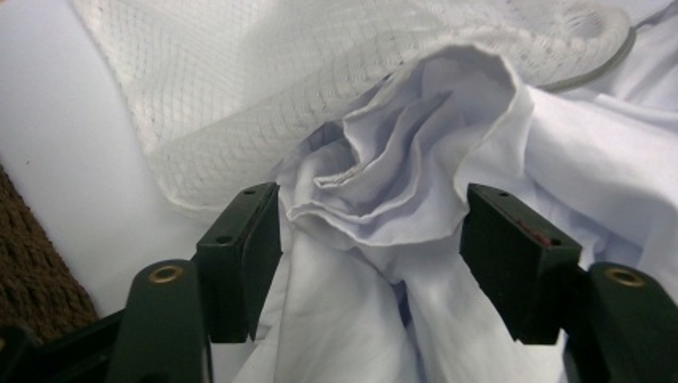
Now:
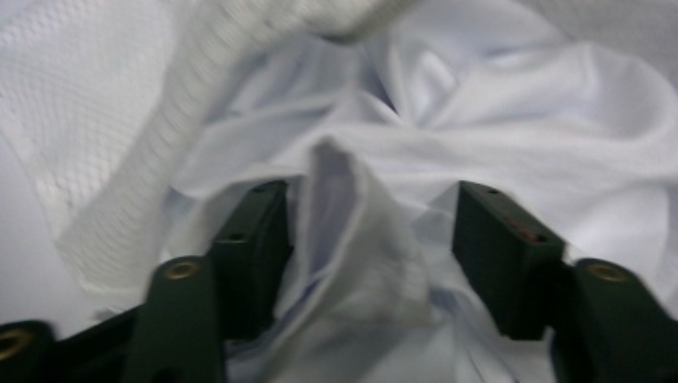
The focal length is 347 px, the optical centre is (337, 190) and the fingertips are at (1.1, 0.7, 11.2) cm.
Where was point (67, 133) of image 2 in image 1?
[170, 66]
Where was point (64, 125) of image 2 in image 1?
[168, 57]
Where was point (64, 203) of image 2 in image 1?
[157, 124]
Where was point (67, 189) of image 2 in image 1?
[162, 112]
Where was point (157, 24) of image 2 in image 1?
out of view
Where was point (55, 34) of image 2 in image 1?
out of view
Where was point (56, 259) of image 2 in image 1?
[144, 170]
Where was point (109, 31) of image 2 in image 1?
out of view
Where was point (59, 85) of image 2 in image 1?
[168, 23]
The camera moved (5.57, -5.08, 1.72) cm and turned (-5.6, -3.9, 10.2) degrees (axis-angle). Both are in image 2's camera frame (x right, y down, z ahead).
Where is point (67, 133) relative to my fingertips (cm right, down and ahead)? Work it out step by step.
Match in image 1: (170, 66)
Lens distortion: small
Corrected for the turn = (170, 66) rotated by (5.6, 3.9, -10.2) degrees = (171, 61)
Parallax in x = 171 - 67 = 104 px
Pixels from centre = 171 - 337 = -166 px
Depth = (focal length * move right - pixels from centre * move ahead) / parallax = (347 * 5.57 - (-166) * 1.72) / 104 = (1932.79 - (-285.52)) / 104 = 2218.31 / 104 = 21.3 cm
Right of the camera ≈ -16.7 cm
Down from the camera ≈ -3.6 cm
Offset = (right, down, depth) - fingertips = (-16.7, -3.6, 21.3) - (1.1, 0.7, 11.2) = (-17.8, -4.3, 10.1) cm
Would the fingertips close on that exact spot? no
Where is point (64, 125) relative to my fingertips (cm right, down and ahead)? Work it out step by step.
Match in image 1: (168, 57)
Lens distortion: small
Corrected for the turn = (168, 57) rotated by (5.6, 3.9, -10.2) degrees = (167, 53)
Parallax in x = 167 - 64 = 103 px
Pixels from centre = 167 - 337 = -170 px
Depth = (focal length * move right - pixels from centre * move ahead) / parallax = (347 * 5.57 - (-170) * 1.72) / 103 = (1932.79 - (-292.4)) / 103 = 2225.19 / 103 = 21.6 cm
Right of the camera ≈ -17.2 cm
Down from the camera ≈ -4.2 cm
Offset = (right, down, depth) - fingertips = (-17.2, -4.2, 21.6) - (1.1, 0.7, 11.2) = (-18.3, -4.9, 10.4) cm
Would the fingertips close on that exact spot? no
